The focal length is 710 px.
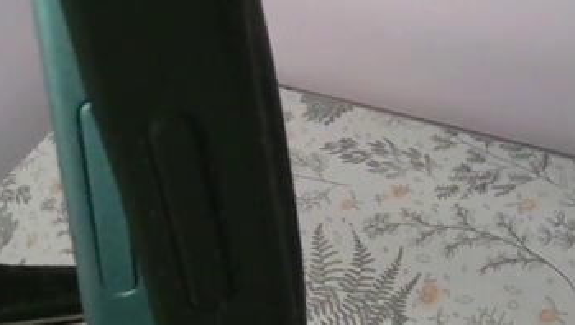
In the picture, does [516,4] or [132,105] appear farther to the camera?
[516,4]

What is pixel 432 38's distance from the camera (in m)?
0.514

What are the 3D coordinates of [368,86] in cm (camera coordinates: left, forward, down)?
(-7.0, 61.1, -6.6)

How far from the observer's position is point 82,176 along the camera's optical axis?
6.2cm

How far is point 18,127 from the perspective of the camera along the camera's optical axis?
810 millimetres

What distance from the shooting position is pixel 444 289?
0.474 meters

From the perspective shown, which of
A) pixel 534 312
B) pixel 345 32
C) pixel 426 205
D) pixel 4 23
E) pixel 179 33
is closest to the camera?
pixel 179 33

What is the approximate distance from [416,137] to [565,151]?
117 millimetres

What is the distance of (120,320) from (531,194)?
473 millimetres

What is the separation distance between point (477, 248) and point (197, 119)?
46.0 cm

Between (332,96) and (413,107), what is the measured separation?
0.084 m

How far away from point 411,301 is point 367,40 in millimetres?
210

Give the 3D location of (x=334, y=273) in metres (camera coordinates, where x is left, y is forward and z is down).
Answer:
(-0.034, 0.514, 0.081)

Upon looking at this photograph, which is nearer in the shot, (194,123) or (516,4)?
(194,123)

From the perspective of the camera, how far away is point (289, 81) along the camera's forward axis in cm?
68.6

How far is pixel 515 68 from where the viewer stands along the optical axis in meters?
0.484

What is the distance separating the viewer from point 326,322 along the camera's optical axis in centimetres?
49.0

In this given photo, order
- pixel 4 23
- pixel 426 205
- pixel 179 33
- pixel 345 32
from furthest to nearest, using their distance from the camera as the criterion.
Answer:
pixel 4 23, pixel 345 32, pixel 426 205, pixel 179 33

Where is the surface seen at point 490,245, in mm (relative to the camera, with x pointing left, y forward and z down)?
(-140, 483, 57)

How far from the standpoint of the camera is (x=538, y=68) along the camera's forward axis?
0.471 m

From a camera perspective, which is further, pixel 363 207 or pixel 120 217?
pixel 363 207

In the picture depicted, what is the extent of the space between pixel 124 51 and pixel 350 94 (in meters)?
0.597

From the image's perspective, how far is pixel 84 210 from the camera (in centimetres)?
6.3
